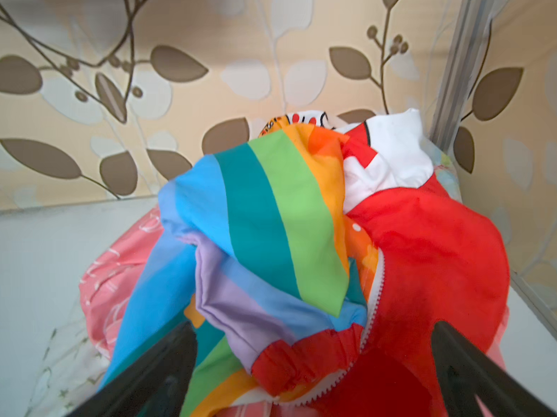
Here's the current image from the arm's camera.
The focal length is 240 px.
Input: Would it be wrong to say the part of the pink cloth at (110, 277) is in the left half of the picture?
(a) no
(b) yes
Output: (a)
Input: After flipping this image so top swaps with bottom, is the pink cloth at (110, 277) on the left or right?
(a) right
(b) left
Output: (b)
